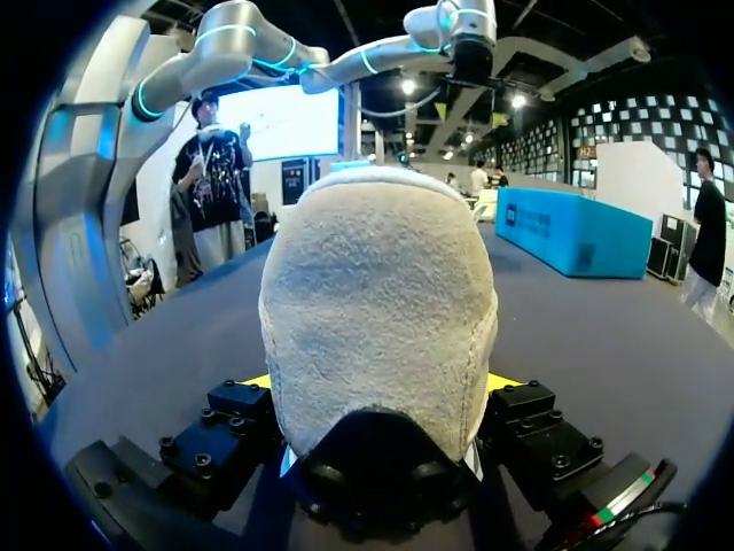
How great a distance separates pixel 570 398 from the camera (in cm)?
11.4

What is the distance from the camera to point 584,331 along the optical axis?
18.4 cm

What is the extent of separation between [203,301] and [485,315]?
331 millimetres

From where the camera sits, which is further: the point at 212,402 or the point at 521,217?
the point at 521,217

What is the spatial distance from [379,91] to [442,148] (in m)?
2.276

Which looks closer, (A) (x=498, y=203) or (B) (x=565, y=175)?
(A) (x=498, y=203)

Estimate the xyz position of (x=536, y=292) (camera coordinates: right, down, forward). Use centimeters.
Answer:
(20.5, 1.3, 27.6)

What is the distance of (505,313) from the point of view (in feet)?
0.752

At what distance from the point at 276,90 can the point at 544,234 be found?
2058 mm

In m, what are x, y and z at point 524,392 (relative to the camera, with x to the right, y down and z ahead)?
(0.053, 0.041, 0.073)

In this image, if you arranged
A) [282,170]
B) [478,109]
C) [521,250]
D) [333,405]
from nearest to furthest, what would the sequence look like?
[333,405], [521,250], [282,170], [478,109]

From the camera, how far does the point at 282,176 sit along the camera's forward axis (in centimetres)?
419.4

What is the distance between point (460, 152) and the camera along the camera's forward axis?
5627mm

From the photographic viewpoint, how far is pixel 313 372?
0.059 metres

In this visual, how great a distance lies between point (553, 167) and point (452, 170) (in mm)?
2875

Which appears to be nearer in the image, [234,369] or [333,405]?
[333,405]

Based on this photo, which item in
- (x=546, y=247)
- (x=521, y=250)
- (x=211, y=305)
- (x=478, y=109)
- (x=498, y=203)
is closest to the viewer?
(x=211, y=305)

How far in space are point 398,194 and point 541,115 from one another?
7.463 meters

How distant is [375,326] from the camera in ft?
0.199

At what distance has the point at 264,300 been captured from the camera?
65 mm

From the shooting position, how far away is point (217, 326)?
0.676ft

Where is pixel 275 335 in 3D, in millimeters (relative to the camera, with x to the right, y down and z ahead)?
(-30, 15, 62)

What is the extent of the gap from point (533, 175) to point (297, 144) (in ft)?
20.699
